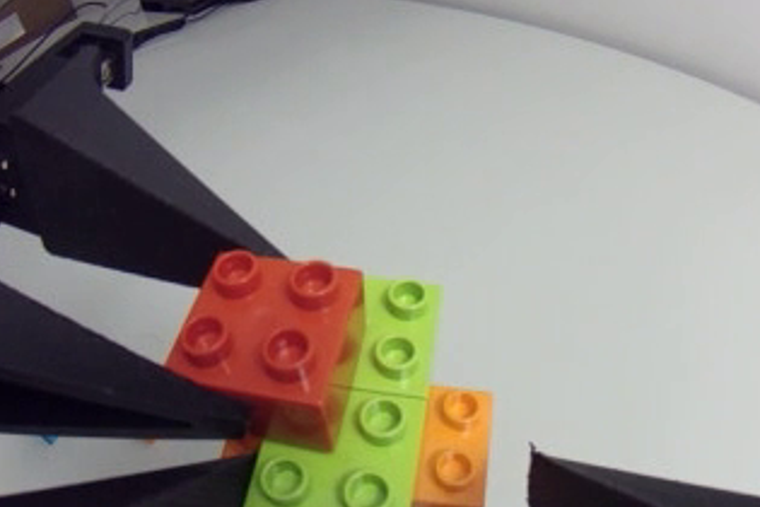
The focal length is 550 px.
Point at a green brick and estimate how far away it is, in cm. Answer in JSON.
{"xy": [331, 498], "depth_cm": 9.7}
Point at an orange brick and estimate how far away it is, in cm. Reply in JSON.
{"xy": [454, 445], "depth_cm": 11.7}
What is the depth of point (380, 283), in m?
0.126
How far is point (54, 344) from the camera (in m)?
0.079
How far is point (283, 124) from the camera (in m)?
0.505
